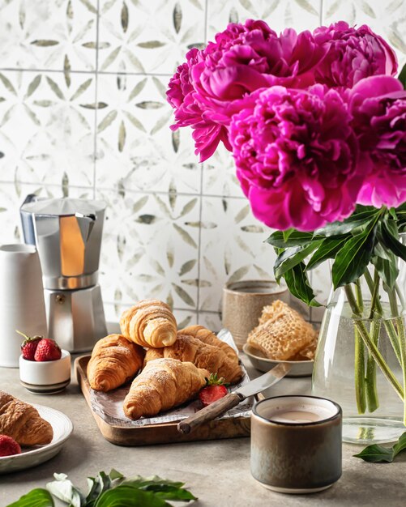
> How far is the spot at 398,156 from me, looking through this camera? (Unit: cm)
approx. 96.1 centimetres
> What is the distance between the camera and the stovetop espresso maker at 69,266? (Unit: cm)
approx. 152.2 centimetres
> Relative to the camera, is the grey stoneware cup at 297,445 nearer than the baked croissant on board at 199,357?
yes
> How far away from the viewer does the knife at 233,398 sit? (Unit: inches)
approx. 49.4 inches
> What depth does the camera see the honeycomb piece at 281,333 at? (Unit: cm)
approx. 144.9 centimetres
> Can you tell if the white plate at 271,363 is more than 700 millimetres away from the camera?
yes
